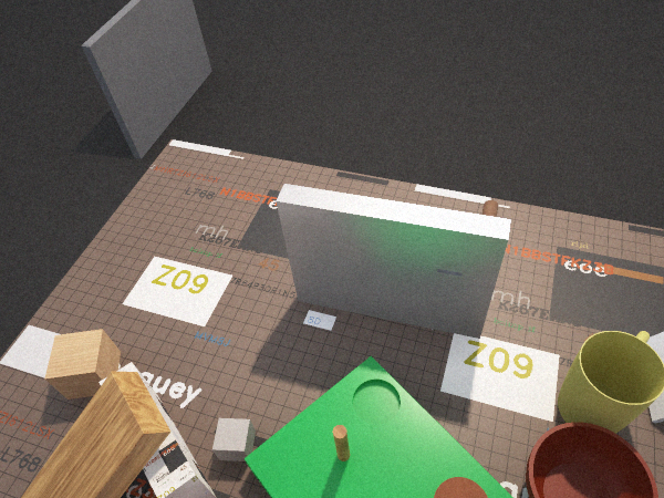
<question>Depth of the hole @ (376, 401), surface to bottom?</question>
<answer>roughly 0.7 cm</answer>
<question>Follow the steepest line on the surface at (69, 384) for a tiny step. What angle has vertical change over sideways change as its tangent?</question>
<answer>roughly 90 degrees</answer>
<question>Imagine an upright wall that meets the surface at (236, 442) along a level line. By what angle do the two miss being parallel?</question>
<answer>roughly 90 degrees</answer>
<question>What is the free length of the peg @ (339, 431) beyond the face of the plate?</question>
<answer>roughly 5.8 cm</answer>
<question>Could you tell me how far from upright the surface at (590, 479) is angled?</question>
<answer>roughly 89 degrees</answer>
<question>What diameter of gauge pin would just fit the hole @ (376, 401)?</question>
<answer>roughly 4.6 cm</answer>
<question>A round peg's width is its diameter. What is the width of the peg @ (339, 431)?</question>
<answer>roughly 1.2 cm</answer>
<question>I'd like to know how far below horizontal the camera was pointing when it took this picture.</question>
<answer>roughly 51 degrees</answer>
